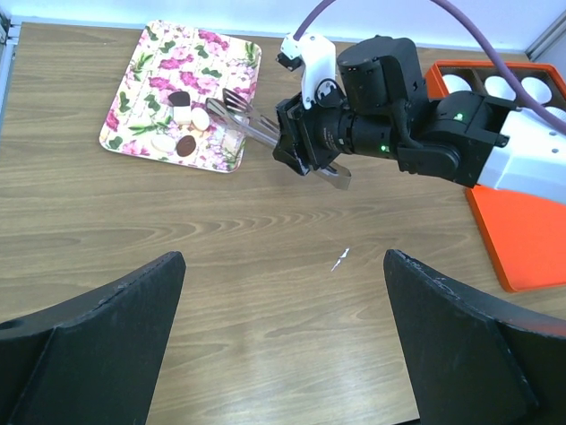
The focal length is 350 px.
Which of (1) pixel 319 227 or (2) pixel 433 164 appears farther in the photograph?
(1) pixel 319 227

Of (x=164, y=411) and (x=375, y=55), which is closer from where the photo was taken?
(x=375, y=55)

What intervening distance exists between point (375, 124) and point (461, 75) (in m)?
0.50

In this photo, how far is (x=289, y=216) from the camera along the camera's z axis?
1.765ft

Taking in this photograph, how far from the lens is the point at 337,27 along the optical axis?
2.427ft

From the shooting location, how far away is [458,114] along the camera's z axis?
0.999 ft

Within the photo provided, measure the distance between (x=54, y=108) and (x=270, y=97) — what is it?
34.5 centimetres

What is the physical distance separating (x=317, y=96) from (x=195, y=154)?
0.764 feet

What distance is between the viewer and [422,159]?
0.32m

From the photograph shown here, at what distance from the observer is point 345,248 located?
0.53 meters

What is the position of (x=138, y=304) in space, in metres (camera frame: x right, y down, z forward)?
(-0.044, 0.028, 0.105)

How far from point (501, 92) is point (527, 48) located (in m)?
0.30

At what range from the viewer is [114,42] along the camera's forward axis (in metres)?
0.61

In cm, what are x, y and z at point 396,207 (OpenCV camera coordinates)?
(19.0, -0.8, 58.5)

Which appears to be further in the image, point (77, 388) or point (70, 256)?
point (70, 256)

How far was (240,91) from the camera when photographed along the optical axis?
61.5cm

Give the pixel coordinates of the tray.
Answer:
[162, 48]

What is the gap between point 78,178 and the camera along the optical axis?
1.632 ft
